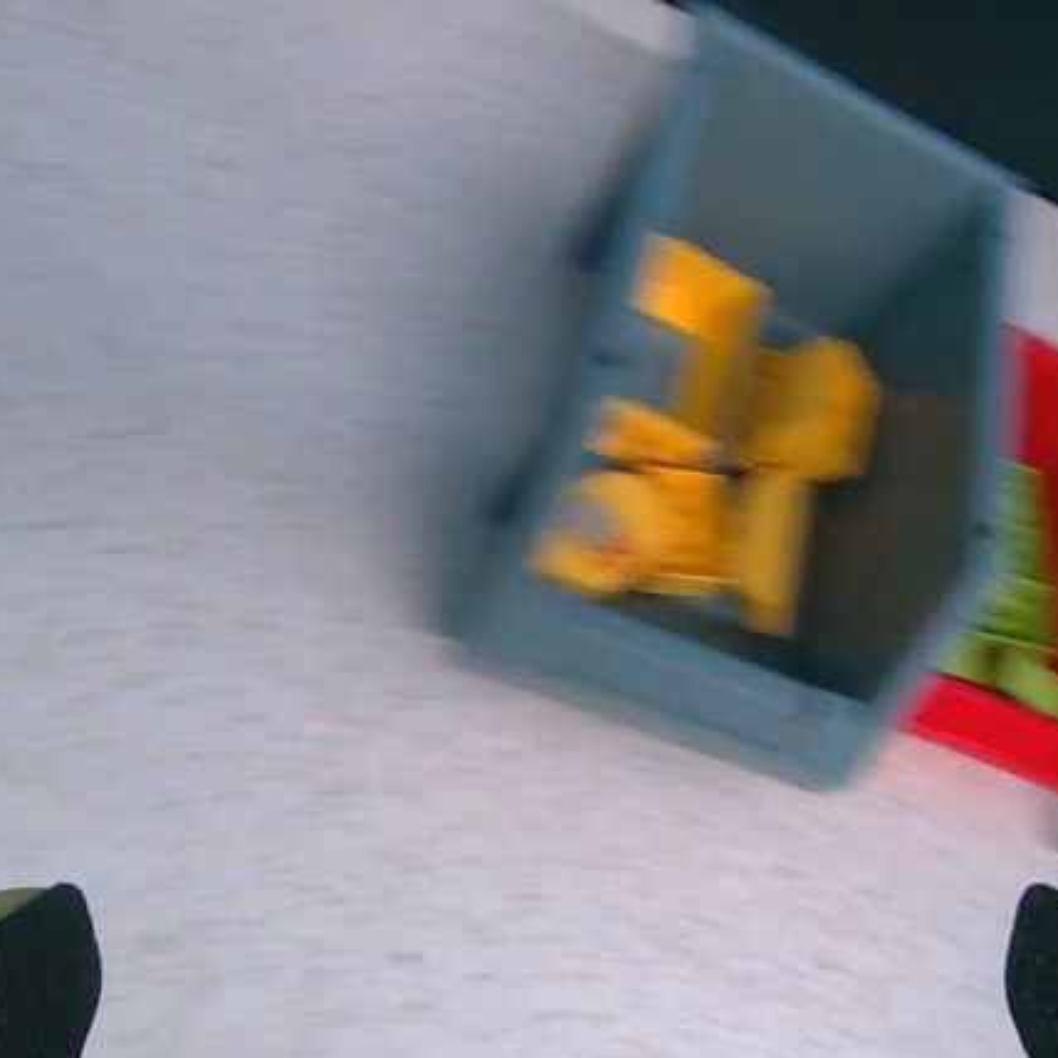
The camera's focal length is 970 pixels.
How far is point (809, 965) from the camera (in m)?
0.370
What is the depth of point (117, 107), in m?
0.393
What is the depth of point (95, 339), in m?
0.356
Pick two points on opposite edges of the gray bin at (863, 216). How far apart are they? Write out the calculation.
True size: about 14.8 cm
Opposite edges: (584, 333), (996, 488)
Size in pixels = sqrt((996 - 584)^2 + (488 - 333)^2) = 440 px
